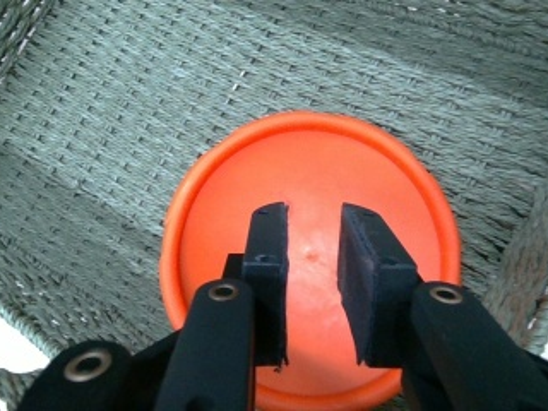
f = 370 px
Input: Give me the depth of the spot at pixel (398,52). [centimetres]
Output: 22.6 centimetres.
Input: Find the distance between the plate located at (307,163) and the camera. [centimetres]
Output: 19.9 centimetres.
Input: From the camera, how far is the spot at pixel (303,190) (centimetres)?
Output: 19.8 centimetres.
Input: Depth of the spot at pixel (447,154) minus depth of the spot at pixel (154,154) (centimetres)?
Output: -4.7 centimetres.
